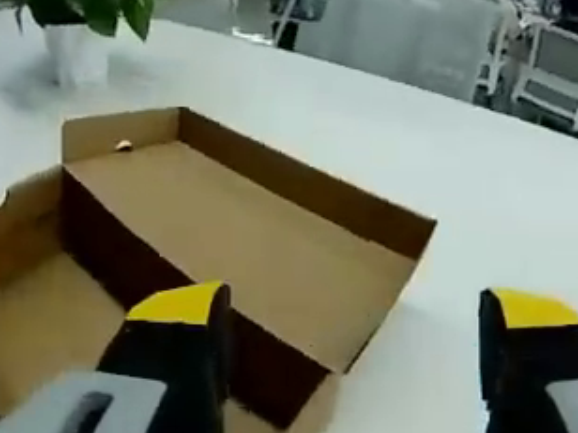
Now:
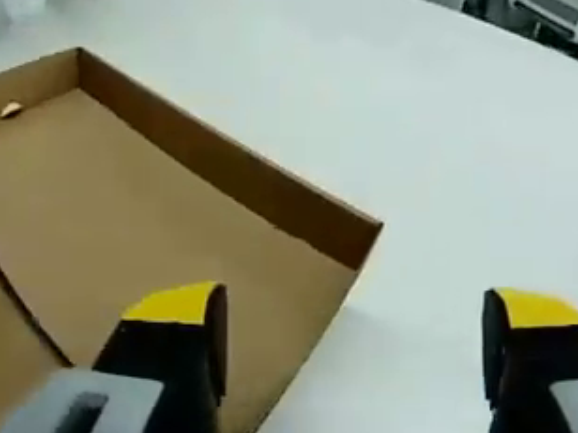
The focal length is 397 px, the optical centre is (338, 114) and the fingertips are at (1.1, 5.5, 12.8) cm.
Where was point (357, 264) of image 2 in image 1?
[416, 254]
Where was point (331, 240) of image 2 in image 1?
[394, 237]
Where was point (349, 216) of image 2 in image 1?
[410, 216]
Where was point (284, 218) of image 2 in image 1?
[357, 224]
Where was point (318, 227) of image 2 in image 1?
[382, 228]
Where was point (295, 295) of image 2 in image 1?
[363, 283]
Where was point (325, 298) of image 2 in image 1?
[389, 283]
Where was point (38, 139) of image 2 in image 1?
[153, 170]
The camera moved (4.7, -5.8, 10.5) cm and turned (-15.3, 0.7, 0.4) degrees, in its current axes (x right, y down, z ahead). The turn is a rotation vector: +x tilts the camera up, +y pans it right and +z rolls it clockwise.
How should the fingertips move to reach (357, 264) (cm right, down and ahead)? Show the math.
In image 1: (416, 254)
Lens distortion: small
Without the rotation = (416, 254) rotated by (15.3, -0.7, -0.4) degrees = (407, 142)
Shift in y = 142 - 264 = -122 px
Pixels from centre = 142 - 114 = 28 px
Depth = (focal length * move down - pixels from centre * move ahead) / shift = (397 * (-5.8) - 28 * 10.5) / (-122) = (-2302.6 - 294) / (-122) = -2596.6 / (-122) = 21.3 cm
Right of the camera ~ 1.1 cm
Down from the camera ~ 8.5 cm
From the fingertips = (right, down, depth) - fingertips = (1.1, 8.5, 21.3) - (1.1, 5.5, 12.8) = (0.0, 3.0, 8.5) cm
Between the fingers? no
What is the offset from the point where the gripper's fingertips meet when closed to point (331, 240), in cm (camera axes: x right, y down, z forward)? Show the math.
In image 1: (394, 237)
Lens distortion: small
Without the rotation = (394, 237) rotated by (15.3, -0.7, -0.4) degrees = (387, 127)
Shift in y = 127 - 240 = -113 px
Pixels from centre = 127 - 114 = 13 px
Depth = (focal length * move down - pixels from centre * move ahead) / shift = (397 * (-5.8) - 13 * 10.5) / (-113) = (-2302.6 - 136.5) / (-113) = -2439.1 / (-113) = 21.6 cm
Right of the camera ~ -0.4 cm
Down from the camera ~ 7.2 cm
From the fingertips = (right, down, depth) - fingertips = (-0.4, 7.2, 21.6) - (1.1, 5.5, 12.8) = (-1.5, 1.7, 8.8) cm
Between the fingers? no
